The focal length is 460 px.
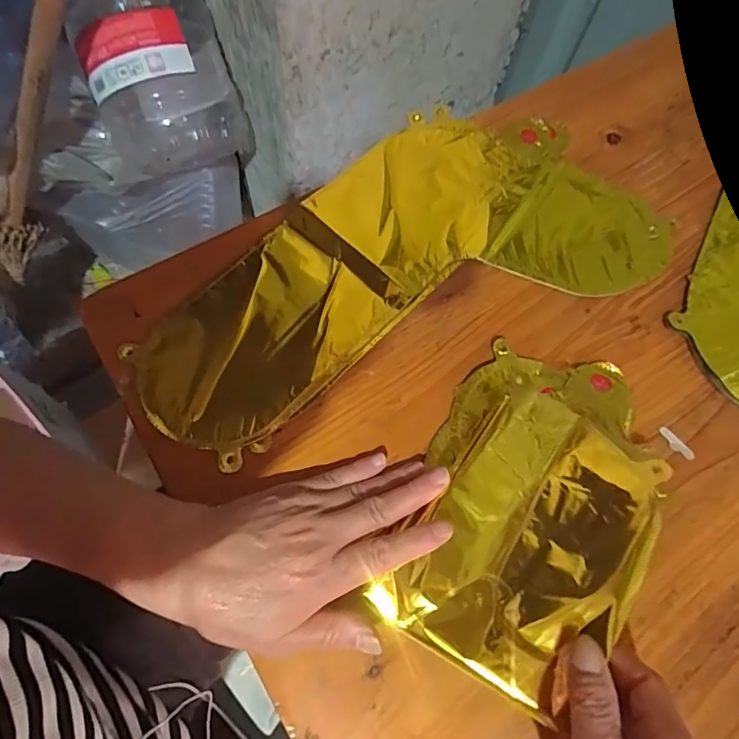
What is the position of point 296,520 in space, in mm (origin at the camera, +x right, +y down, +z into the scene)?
(-42, 86, 264)

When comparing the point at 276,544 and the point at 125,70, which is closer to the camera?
the point at 276,544

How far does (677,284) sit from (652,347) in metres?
0.067

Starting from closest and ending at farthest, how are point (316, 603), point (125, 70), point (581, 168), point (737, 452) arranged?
point (316, 603), point (737, 452), point (581, 168), point (125, 70)

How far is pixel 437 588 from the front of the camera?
27.9 cm

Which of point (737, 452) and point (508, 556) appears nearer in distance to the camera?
point (508, 556)

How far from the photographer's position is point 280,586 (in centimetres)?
24.7

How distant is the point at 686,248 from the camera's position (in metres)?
0.402

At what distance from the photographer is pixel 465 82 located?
0.921 m

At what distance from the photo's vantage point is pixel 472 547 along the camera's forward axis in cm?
28.9

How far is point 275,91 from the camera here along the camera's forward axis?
28.20 inches

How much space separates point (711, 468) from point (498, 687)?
213 mm

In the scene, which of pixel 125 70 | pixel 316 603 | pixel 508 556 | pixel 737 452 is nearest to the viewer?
pixel 316 603

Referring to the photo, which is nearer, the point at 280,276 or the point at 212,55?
the point at 280,276

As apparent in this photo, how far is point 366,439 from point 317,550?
8.8 cm

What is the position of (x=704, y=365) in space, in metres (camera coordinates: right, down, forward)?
(0.258, -0.003, 0.358)

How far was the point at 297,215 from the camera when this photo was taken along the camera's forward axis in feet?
1.258

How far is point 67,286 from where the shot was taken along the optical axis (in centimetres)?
126.7

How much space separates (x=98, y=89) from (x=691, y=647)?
0.991 m

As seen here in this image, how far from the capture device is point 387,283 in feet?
1.199

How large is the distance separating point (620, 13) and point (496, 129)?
0.570 meters

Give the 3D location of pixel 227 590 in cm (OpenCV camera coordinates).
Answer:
(-7.4, 11.5, 24.3)

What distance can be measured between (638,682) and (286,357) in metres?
0.282
